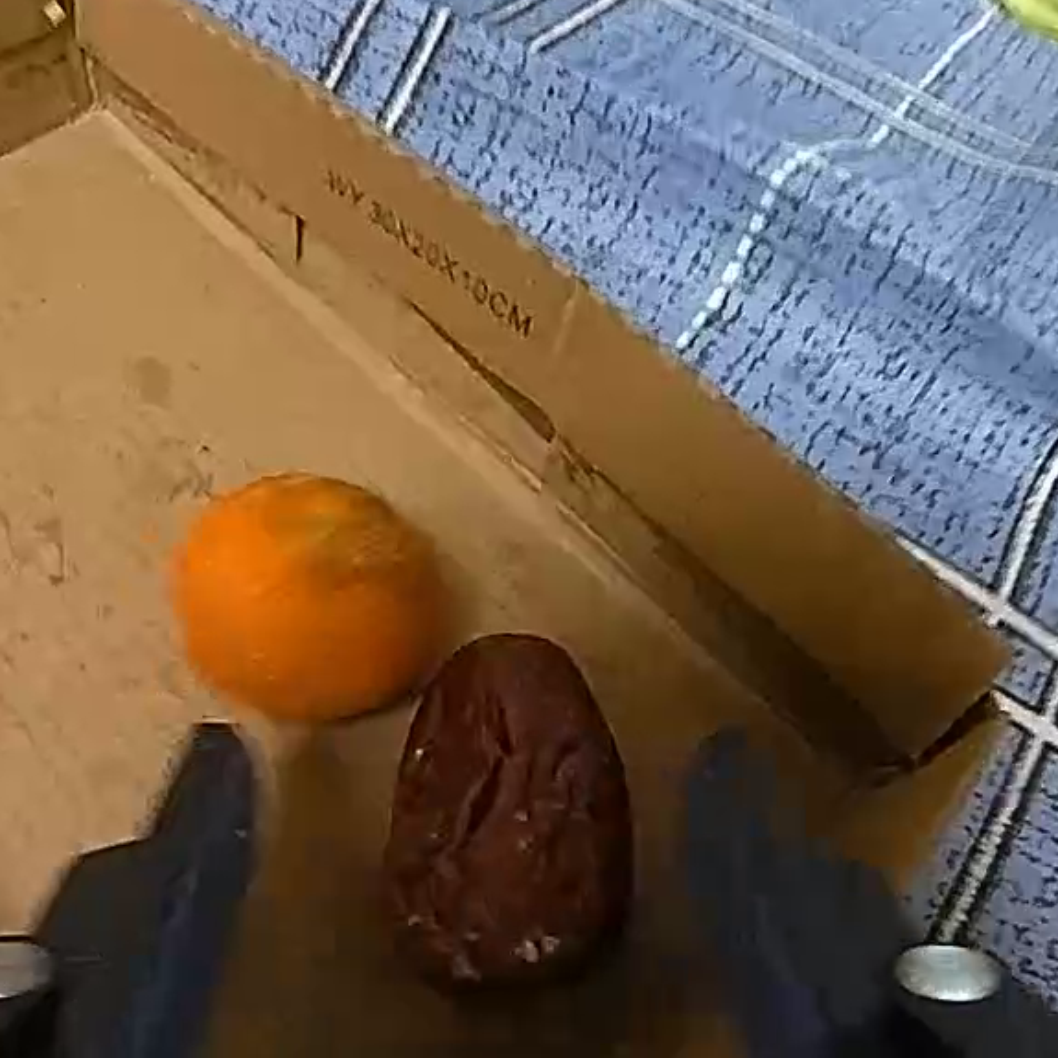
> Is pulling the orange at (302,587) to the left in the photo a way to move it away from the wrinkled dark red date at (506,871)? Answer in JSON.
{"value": "yes"}
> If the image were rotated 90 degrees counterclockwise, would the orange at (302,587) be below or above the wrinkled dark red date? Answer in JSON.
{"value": "below"}
